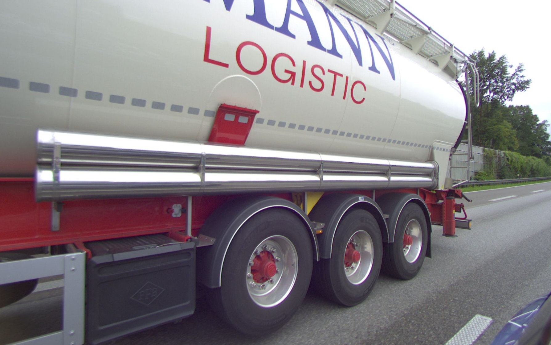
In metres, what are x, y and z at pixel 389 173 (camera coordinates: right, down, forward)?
(1.50, 0.01, 4.04)

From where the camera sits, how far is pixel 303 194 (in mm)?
3610

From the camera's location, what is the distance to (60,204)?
6.74ft

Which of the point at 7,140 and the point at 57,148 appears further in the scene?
the point at 57,148

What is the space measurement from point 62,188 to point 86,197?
154 mm

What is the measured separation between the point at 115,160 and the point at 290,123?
1472 mm

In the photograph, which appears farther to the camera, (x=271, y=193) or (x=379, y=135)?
(x=379, y=135)

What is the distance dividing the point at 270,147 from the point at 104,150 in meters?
1.34

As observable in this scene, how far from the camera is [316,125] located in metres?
3.06

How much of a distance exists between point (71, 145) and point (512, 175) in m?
55.9

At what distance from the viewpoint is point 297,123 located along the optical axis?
286 cm

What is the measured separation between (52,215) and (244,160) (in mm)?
1360

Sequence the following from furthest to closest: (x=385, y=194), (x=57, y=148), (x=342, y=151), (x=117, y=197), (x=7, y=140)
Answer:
(x=385, y=194) → (x=342, y=151) → (x=117, y=197) → (x=57, y=148) → (x=7, y=140)

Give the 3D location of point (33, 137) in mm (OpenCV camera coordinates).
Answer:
(-1443, -200, 1808)

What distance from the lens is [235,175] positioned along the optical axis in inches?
94.2

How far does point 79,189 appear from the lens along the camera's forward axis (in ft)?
6.88

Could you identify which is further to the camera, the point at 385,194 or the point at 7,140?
the point at 385,194

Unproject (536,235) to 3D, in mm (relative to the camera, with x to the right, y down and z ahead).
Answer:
(6104, 1411, 7219)

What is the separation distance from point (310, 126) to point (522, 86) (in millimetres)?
72785

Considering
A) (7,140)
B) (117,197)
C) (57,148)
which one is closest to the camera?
(7,140)

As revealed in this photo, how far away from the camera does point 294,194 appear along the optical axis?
3.41m

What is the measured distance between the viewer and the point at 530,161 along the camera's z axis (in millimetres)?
49063

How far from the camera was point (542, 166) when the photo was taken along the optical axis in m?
60.1
